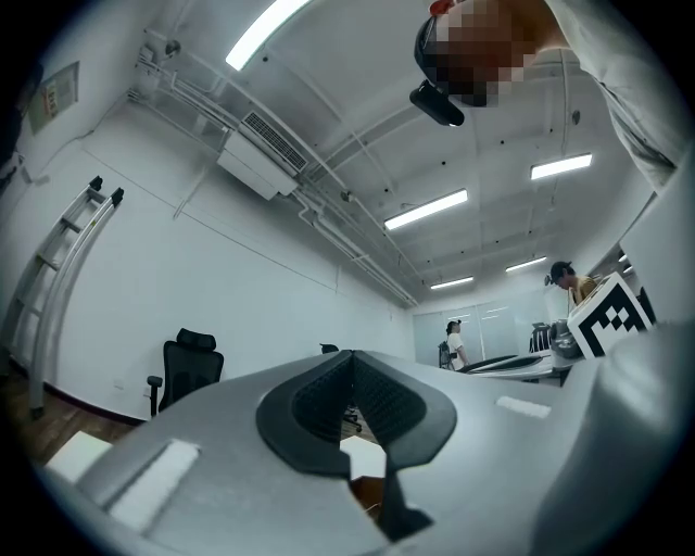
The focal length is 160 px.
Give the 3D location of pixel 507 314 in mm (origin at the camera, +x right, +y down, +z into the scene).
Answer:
(9891, 2630, 8378)

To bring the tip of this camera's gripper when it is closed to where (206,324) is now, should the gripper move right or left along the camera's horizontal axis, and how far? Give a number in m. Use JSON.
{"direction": "left", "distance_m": 3.240}

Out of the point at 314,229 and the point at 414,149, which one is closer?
the point at 414,149

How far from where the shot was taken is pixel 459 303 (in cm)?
1054.8

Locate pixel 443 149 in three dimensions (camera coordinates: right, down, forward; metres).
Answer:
(2.841, -4.068, 4.233)

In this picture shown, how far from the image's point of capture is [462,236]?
26.272 feet

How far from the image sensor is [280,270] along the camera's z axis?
476.7 centimetres

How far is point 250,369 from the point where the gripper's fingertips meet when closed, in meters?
4.653

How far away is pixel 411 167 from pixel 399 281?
7.342 metres

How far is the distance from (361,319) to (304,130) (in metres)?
7.510

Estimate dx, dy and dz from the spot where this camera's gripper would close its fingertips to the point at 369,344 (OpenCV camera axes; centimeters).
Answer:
(66.1, 338.2, 752.5)

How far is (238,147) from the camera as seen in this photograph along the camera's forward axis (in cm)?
288.5

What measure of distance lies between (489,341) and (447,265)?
580.2 centimetres

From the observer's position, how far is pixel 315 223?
504.0 centimetres

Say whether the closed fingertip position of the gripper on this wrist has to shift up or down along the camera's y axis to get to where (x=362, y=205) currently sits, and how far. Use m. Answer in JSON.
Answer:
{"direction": "up", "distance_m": 2.162}

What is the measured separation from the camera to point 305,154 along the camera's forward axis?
4244mm

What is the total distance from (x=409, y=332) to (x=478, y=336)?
4889mm

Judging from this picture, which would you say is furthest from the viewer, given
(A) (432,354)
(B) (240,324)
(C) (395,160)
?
(A) (432,354)

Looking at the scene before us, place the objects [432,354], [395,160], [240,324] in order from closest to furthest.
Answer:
[240,324] → [395,160] → [432,354]

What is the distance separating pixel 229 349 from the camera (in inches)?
119.59

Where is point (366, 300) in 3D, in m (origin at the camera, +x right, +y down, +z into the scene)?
(0.544, 1.344, 8.412)

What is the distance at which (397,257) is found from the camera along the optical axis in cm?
1006.0

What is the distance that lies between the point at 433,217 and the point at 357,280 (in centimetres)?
473.5

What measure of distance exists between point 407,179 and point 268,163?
460.8 centimetres

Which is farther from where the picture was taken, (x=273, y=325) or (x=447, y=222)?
(x=447, y=222)

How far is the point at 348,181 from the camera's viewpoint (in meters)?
5.593

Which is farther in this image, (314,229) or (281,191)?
(314,229)
